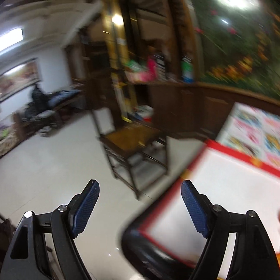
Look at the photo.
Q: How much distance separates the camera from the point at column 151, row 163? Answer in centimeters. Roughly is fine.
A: 138 cm.
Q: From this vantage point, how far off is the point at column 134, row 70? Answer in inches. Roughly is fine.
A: 67 in.
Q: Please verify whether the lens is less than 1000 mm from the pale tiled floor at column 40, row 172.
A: No.
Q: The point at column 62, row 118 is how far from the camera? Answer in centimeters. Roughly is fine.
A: 315 cm.
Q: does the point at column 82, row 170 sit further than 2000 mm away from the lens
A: No.
